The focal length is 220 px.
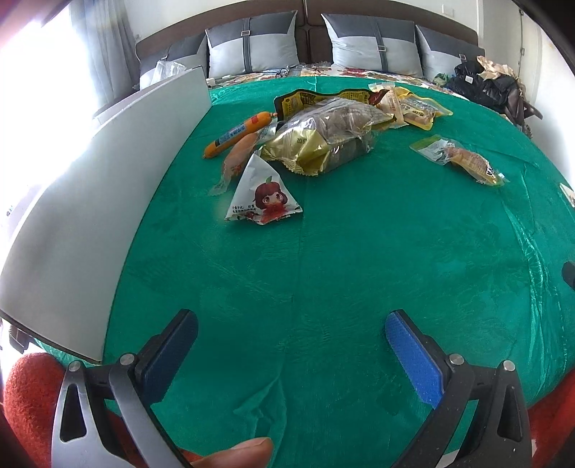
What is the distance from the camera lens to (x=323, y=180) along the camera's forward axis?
0.595 feet

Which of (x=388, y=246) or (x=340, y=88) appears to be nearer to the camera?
(x=388, y=246)

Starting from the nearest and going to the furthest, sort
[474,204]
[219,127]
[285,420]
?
[285,420], [474,204], [219,127]

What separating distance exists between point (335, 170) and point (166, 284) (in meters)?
0.17

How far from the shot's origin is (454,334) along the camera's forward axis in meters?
0.10

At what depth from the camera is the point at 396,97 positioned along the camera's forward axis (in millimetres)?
243

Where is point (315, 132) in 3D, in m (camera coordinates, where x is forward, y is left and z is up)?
(0.145, -0.018, 0.084)

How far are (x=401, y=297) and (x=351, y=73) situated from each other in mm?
1103

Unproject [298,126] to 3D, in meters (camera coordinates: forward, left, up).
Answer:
(0.159, -0.007, 0.098)

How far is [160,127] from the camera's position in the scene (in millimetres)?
194

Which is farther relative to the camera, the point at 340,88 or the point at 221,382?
the point at 340,88

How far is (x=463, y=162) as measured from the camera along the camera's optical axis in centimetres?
16.7

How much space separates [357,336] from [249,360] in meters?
0.06

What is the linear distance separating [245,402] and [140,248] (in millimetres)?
150

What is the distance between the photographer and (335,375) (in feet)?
0.31

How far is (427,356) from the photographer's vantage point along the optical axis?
0.07m

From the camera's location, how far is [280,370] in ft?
0.33
